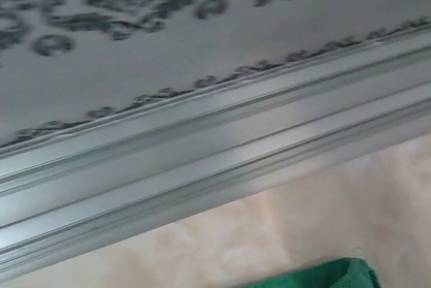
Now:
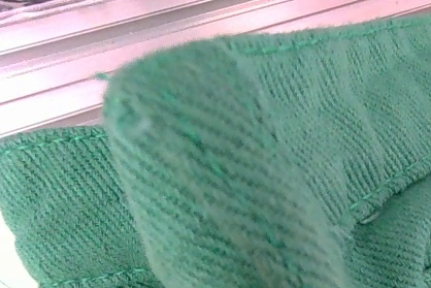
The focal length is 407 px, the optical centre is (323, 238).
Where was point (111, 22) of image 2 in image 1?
[122, 138]
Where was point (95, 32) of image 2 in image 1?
[111, 146]
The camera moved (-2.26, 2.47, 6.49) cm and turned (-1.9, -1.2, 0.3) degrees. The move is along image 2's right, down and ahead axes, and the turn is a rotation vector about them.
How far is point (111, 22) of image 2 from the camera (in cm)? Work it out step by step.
Match in image 1: (122, 138)
Lens distortion: small
Without the rotation = (122, 138) rotated by (1.9, 1.2, -0.3) degrees = (130, 126)
Disparity in y = 126 - 22 = 104 px
Pixels from centre = 126 - 238 = -112 px
Depth = (focal length * move down - pixels from centre * move ahead) / disparity = (407 * 2.47 - (-112) * 6.49) / 104 = (1005.29 - (-726.88)) / 104 = 1732.17 / 104 = 16.7 cm
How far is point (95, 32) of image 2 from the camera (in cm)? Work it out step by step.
Match in image 1: (111, 146)
Lens distortion: small
Without the rotation = (111, 146) rotated by (1.9, 1.2, -0.3) degrees = (120, 134)
Disparity in y = 134 - 32 = 102 px
Pixels from centre = 134 - 238 = -104 px
Depth = (focal length * move down - pixels from centre * move ahead) / disparity = (407 * 2.47 - (-104) * 6.49) / 102 = (1005.29 - (-674.96)) / 102 = 1680.25 / 102 = 16.5 cm
